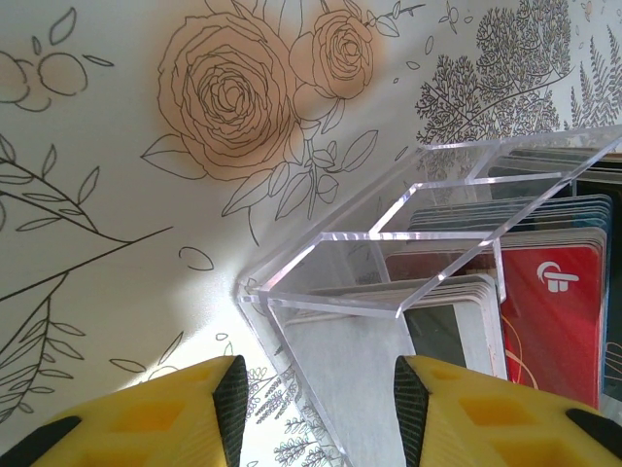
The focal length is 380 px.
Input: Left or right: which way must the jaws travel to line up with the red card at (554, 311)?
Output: right
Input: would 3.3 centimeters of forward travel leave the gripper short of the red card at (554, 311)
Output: no
